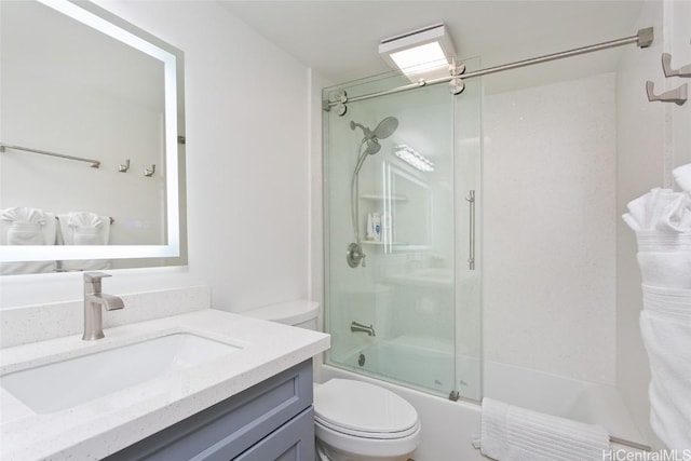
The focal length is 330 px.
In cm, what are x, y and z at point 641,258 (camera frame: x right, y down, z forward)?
(69, 6, 76)

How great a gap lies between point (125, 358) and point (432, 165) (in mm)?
1710

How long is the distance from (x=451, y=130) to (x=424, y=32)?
1.69 ft

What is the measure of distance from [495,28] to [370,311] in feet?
5.73

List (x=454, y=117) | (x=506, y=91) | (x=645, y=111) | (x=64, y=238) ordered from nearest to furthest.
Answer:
(x=64, y=238)
(x=645, y=111)
(x=454, y=117)
(x=506, y=91)

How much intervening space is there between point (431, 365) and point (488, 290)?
0.81 m

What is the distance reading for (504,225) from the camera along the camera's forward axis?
7.74 feet

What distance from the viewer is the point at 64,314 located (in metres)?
0.96

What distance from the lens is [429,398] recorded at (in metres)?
1.70

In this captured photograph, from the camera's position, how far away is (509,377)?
2.21 metres

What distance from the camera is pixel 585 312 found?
6.88ft

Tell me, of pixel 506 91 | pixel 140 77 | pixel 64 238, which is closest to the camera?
pixel 64 238

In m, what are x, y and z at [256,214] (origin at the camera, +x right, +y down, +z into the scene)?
(-0.46, -0.08, 1.69)

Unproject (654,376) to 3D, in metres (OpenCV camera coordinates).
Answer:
(0.70, 0.33, 0.74)

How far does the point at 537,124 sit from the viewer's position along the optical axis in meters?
2.25

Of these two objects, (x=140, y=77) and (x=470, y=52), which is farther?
(x=470, y=52)

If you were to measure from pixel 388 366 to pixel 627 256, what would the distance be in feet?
4.72

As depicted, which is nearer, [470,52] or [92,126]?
[92,126]

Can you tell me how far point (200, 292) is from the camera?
1.33m

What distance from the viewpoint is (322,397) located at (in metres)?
1.46

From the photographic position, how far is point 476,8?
4.86ft

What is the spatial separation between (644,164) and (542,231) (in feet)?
2.76

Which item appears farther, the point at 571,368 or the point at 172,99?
the point at 571,368
